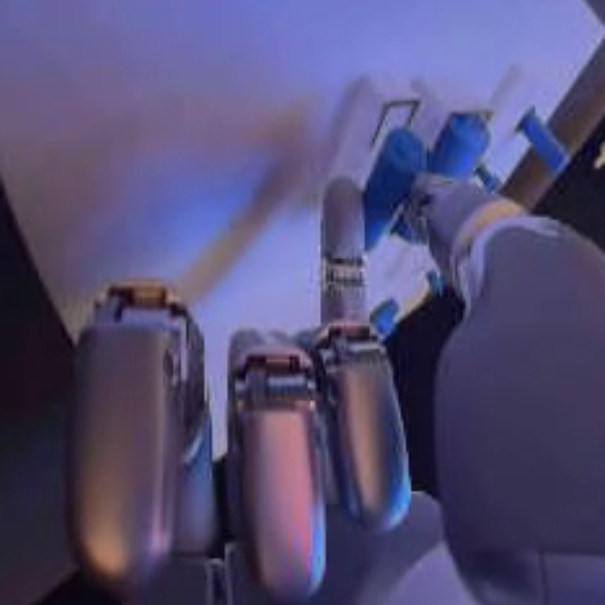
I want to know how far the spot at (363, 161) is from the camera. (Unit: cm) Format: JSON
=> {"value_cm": 13.4}
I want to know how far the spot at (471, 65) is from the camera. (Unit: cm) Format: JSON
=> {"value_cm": 13.9}
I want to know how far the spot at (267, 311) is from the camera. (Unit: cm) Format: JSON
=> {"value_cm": 20.3}
